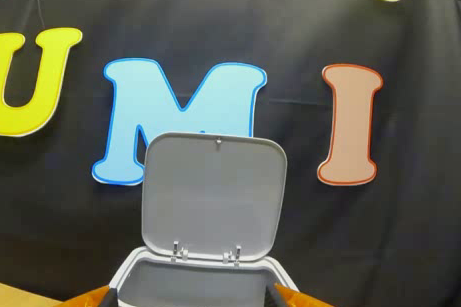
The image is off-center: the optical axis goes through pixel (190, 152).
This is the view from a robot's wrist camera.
Query: how far is the lid from the camera along each axis (x right, y down, z forward)? give three numbers in millimetres.
Result: (27, 29, 418)
